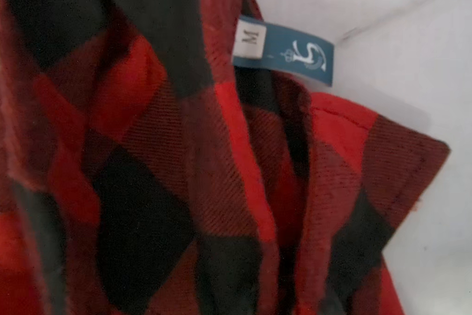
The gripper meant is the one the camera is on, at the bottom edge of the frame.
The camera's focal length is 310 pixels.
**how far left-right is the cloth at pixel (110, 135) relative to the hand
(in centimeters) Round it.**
left 6

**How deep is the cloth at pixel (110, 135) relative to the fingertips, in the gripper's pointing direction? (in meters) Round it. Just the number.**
0.03

